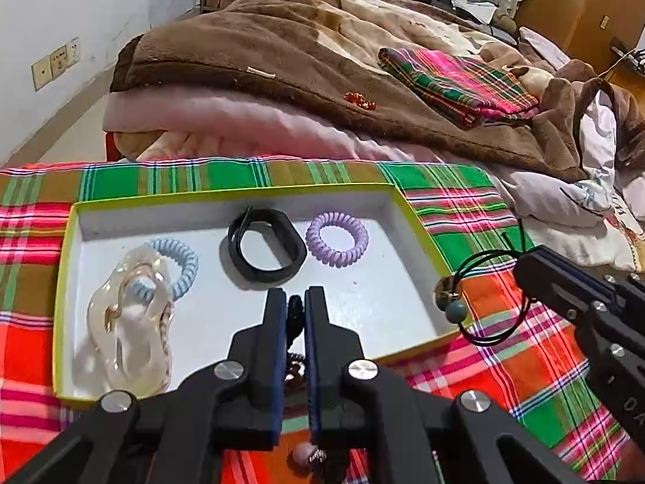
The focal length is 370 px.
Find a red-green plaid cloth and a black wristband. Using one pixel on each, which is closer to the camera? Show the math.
Red-green plaid cloth: at (9, 222), depth: about 24.7 cm
Black wristband: at (276, 220), depth: about 29.0 cm
Compare the depths: 24.7 < 29.0
Answer: red-green plaid cloth
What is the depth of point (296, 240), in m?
0.277
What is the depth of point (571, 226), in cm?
57.3
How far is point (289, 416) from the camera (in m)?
0.197
